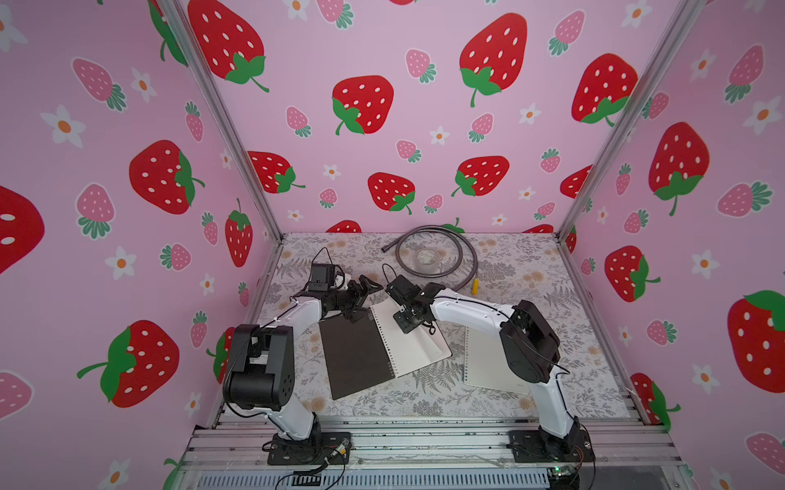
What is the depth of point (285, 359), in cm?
47.9
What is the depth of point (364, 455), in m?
0.752
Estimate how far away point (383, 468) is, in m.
0.731
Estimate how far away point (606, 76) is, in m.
0.828
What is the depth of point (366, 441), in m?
0.774
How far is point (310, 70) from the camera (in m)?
0.810
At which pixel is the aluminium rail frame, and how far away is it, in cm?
(387, 452), 75.7 cm
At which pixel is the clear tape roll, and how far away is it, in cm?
(426, 259), 115.7 cm
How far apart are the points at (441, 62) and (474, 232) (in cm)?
63.8
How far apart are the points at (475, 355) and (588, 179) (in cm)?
74.4
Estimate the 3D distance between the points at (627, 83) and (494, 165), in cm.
40.7
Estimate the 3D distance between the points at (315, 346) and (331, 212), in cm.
52.5
